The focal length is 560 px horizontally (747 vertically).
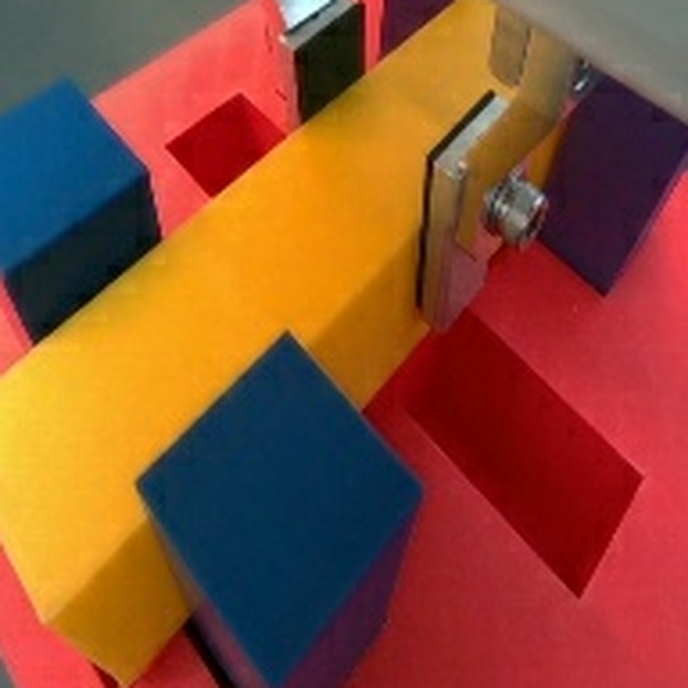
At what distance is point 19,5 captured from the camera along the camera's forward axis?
0.32 m

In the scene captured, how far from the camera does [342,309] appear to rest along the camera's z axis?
111mm

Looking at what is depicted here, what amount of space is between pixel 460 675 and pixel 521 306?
0.276ft

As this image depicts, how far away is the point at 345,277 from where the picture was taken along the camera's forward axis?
114 mm

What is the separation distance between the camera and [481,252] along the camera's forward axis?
118mm

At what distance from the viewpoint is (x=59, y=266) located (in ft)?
0.34

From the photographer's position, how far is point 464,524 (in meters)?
0.14

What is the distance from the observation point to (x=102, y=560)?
8.5 cm

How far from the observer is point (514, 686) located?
0.12 meters

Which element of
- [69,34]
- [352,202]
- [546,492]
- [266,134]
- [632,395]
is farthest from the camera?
[69,34]

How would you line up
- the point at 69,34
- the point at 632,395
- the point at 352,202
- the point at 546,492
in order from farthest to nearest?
the point at 69,34
the point at 546,492
the point at 632,395
the point at 352,202

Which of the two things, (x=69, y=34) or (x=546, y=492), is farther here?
(x=69, y=34)

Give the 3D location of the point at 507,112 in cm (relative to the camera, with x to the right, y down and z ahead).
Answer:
(3.1, -3.3, 10.4)

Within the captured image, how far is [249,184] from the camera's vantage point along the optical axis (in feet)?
0.41

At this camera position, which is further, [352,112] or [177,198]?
[177,198]

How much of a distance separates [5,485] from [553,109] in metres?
0.10

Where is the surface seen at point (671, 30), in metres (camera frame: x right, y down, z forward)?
(0.033, -0.024, 0.055)

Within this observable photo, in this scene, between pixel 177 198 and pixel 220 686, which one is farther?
pixel 177 198

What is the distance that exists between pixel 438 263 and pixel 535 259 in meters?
0.07

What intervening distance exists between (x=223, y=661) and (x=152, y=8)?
11.83 inches

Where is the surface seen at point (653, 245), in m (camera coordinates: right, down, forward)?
(0.103, -0.025, 0.183)

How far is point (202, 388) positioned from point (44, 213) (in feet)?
0.12

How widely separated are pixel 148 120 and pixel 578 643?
0.18 metres
